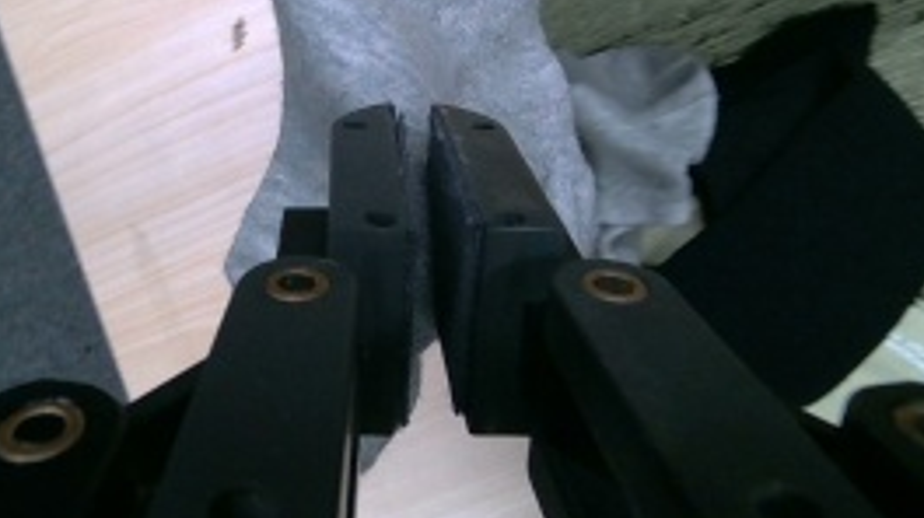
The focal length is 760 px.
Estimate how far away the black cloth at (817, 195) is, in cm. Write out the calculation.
Real size ≈ 10.7 cm
Edges: (718, 83), (907, 298)
Size in pixels = √((907 - 718)² + (298 - 83)²) = 286 px
Distance = focal length × real size / size in pixels = 760 × 10.7 / 286 = 28.4 cm
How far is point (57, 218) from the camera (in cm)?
105.2
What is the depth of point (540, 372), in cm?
8.5
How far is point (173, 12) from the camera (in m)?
0.368
